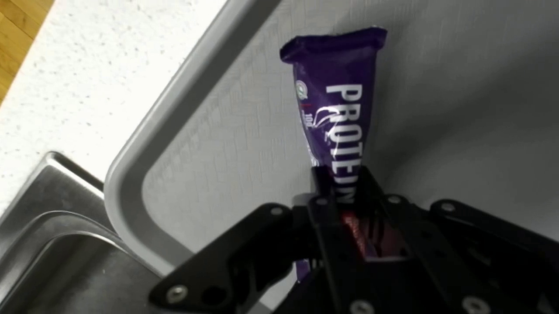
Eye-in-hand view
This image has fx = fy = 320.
the point at (x=27, y=125) compared to the point at (x=384, y=51), nearer: The point at (x=384, y=51).
depth reading for the point at (x=523, y=27): 7 in.
distance camera to the point at (x=275, y=29): 7 in.
shallower of the point at (x=533, y=66) and the point at (x=112, y=209): The point at (x=533, y=66).
the point at (x=199, y=197) depth value: 9 in.
line length the point at (x=199, y=197) to the point at (x=27, y=125): 5 in.
straight-line distance the point at (x=533, y=66) to the point at (x=112, y=209): 11 in.
